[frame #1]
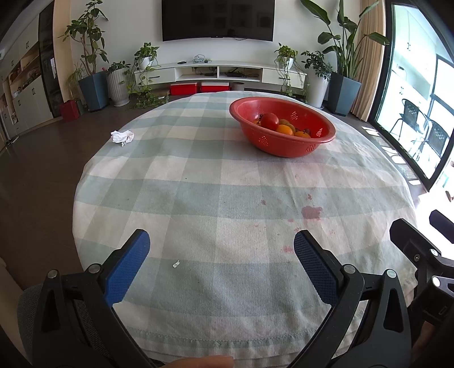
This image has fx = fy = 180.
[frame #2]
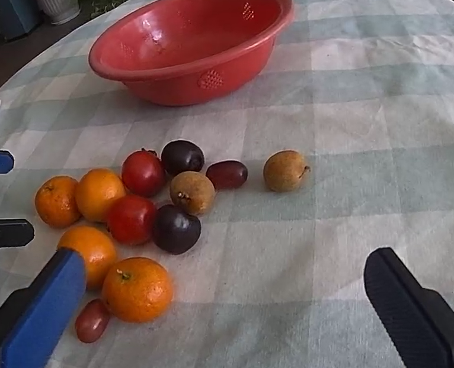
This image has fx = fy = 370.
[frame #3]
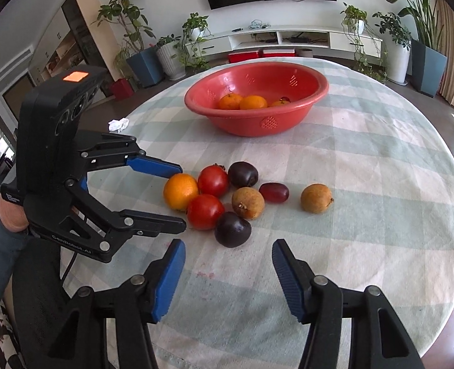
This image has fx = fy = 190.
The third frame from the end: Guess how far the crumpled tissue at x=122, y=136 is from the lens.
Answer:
12 inches
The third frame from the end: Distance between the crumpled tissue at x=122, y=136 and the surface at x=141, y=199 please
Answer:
6 inches
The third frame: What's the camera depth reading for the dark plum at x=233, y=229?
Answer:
6 inches
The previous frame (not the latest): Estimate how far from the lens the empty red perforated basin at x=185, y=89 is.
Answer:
11 inches
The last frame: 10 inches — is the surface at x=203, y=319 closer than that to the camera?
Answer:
yes
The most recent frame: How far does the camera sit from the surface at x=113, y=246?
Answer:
4 inches
